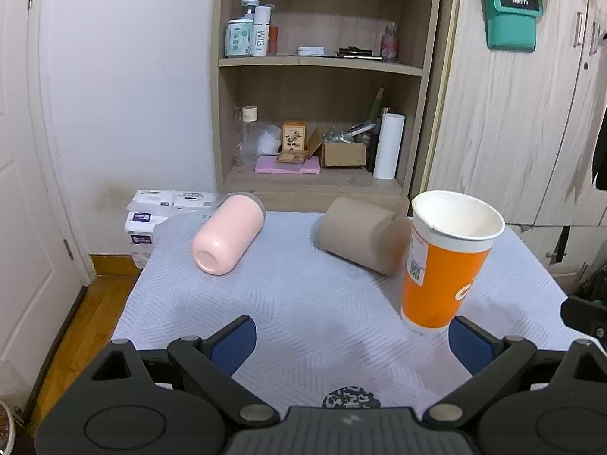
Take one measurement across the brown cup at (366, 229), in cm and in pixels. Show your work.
Actual size ~ 7.2 cm
Endpoints: (354, 261), (376, 206)
Apparent size = sqrt((376 - 354)**2 + (261 - 206)**2) = 59 px
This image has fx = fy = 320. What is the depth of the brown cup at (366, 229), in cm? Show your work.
Depth = focal length * actual size / apparent size = 320 * 7.2 / 59 = 39.1 cm
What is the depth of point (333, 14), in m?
0.749
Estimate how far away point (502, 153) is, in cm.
70.8
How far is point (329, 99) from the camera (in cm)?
90.6
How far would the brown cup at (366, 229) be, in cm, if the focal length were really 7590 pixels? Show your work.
Depth = focal length * actual size / apparent size = 7590 * 7.2 / 59 = 926.2 cm
